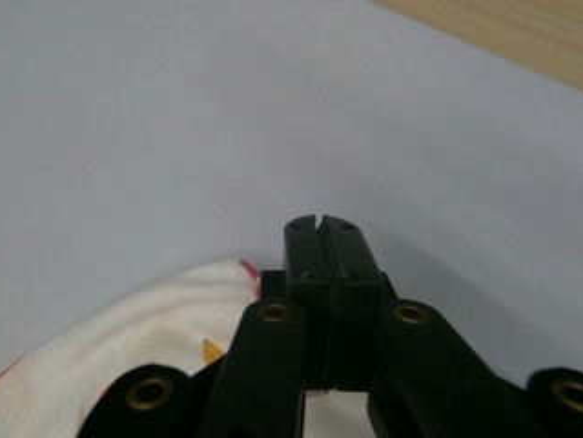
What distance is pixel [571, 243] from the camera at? around 14.1 centimetres
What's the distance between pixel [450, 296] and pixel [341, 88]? around 10.3 centimetres
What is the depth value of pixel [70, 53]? around 22.0 centimetres
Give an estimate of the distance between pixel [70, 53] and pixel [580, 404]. around 26.2 centimetres
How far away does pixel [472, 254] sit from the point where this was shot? around 14.4 centimetres
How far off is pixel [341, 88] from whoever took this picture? around 18.3 centimetres
